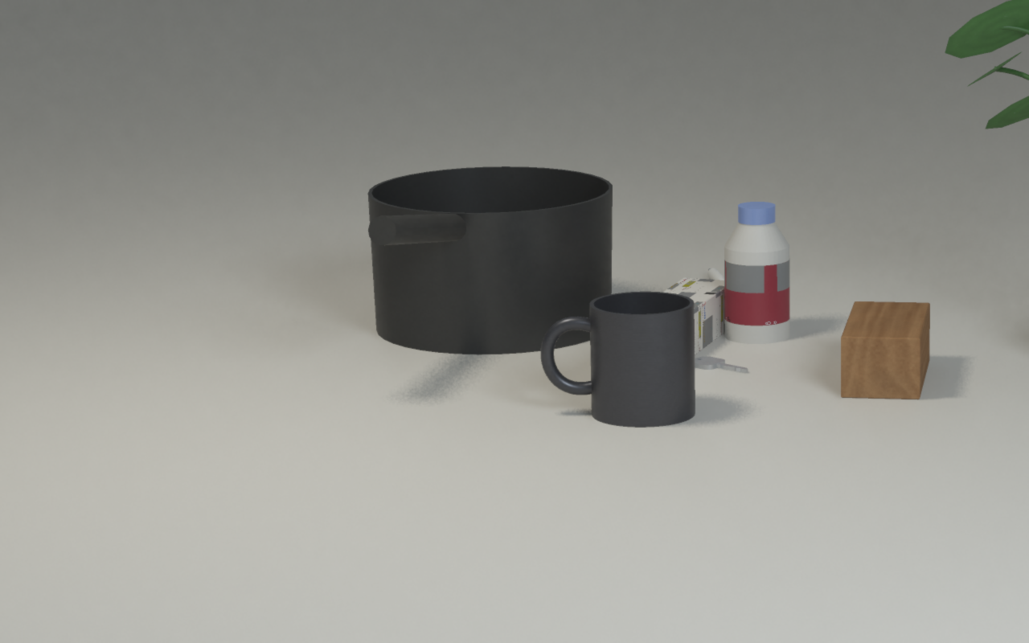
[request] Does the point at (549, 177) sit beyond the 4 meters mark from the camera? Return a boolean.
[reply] false
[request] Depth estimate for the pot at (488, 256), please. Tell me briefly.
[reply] Somewhere near 2.53 meters.
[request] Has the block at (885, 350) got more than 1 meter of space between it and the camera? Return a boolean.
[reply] true
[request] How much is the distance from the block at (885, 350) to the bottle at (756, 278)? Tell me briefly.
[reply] 0.20 meters
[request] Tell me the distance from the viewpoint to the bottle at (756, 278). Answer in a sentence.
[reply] The bottle at (756, 278) sits about 2.55 meters away.
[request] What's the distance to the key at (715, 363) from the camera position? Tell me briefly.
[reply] Estimated at 2.49 meters.
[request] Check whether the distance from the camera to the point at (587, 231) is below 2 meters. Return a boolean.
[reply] false
